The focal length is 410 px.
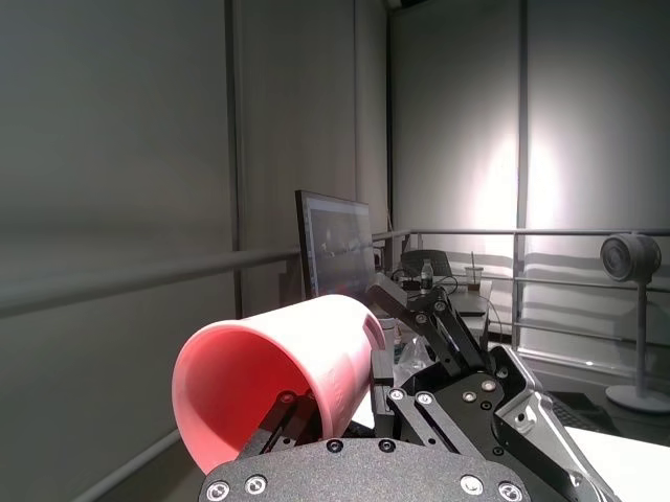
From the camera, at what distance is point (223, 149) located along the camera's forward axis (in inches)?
49.22

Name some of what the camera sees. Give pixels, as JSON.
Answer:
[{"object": "cup", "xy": [284, 366]}]

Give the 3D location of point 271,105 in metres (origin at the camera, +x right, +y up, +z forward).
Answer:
(-0.221, 0.536, 1.509)

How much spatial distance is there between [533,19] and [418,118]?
0.926m

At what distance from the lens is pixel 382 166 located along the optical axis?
3.038 meters

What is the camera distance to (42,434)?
2.463ft

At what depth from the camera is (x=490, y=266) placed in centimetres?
291.1

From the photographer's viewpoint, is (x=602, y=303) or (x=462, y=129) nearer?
(x=602, y=303)

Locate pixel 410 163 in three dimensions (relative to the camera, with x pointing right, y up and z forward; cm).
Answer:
(60.2, 66.0, 312.0)

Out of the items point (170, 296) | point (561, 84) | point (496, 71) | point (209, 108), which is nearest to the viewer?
point (170, 296)

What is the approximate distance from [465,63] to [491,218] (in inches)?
42.79

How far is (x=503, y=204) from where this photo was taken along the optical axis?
2797mm

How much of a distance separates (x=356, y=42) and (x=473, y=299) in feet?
5.446

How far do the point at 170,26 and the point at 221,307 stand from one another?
2.566ft

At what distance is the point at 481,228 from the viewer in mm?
2884

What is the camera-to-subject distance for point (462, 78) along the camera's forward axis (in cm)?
284.2

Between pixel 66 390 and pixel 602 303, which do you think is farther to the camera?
pixel 602 303

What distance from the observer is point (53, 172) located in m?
0.767
